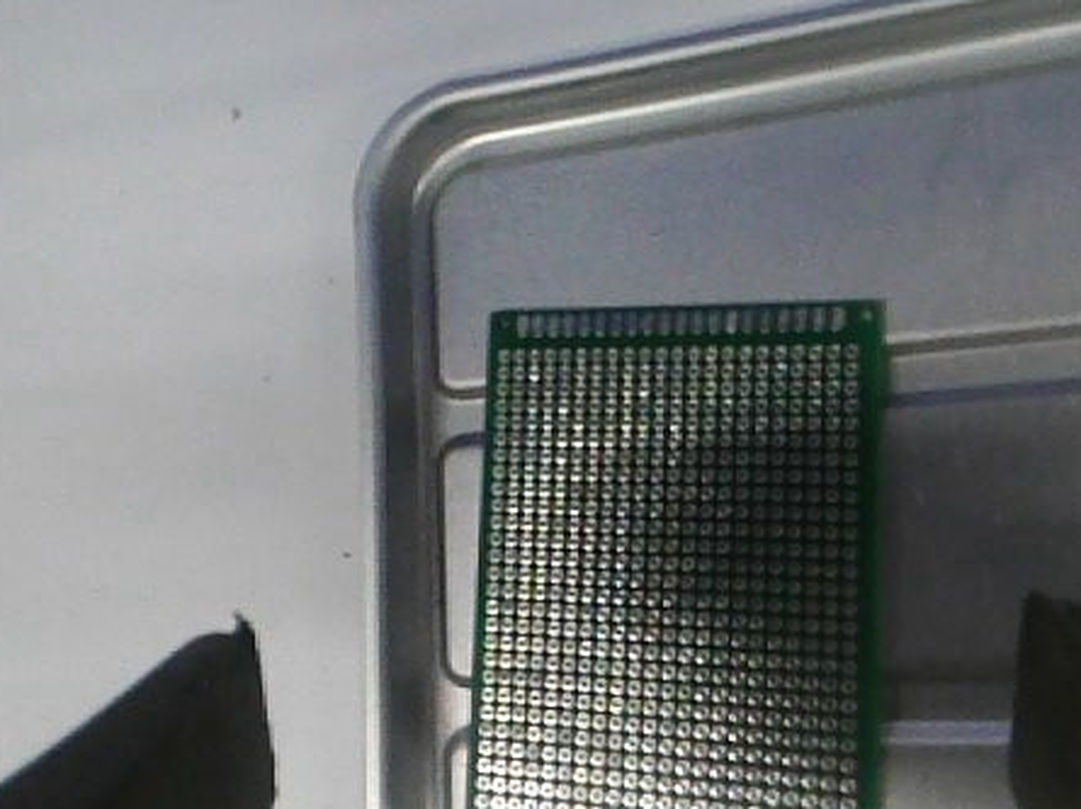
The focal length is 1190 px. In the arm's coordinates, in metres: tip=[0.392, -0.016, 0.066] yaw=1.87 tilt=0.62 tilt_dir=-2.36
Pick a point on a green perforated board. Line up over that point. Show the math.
Green perforated board: at (681, 596)
Where the gripper would land: (769, 673)
Gap right in the image ~ -0.013 m
Gap up in the image ~ 0.010 m
Image right, in the arm's axes = (cos(yaw), sin(yaw)) = (cos(1.87), sin(1.87)) = (-0.295, 0.956)
Image up, in the arm's axes = (-sin(yaw), cos(yaw)) = (-0.956, -0.295)
Move = gap right * image right + gap up * image up = -0.013 * (-0.295, 0.956) + 0.010 * (-0.956, -0.295) = (-0.006, -0.015) m
New position = tip + move = (0.392, -0.016) + (-0.006, -0.015) = (0.386, -0.031) m
Length of the move = sqrt((-0.006)**2 + (-0.015)**2) = 0.016 m
Lined up before the move (within 0.02 m)? 0.016 < 0.02, so yes
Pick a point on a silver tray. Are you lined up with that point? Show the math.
Silver tray: at (394, 555)
Where the gripper would land: (769, 673)
Gap right in the image ~ -0.058 m
Gap up in the image ~ 0.018 m
Image right, in the arm's axes = (cos(yaw), sin(yaw)) = (cos(1.87), sin(1.87)) = (-0.295, 0.956)
Image up, in the arm's axes = (-sin(yaw), cos(yaw)) = (-0.956, -0.295)
Move = gap right * image right + gap up * image up = -0.058 * (-0.295, 0.956) + 0.018 * (-0.956, -0.295) = (0.000, -0.061) m
New position = tip + move = (0.392, -0.016) + (0.000, -0.061) = (0.392, -0.077) m
Length of the move = sqrt(0.000**2 + (-0.061)**2) = 0.061 m
Lined up (within 0.02 m)? 0.061 >= 0.02, so no
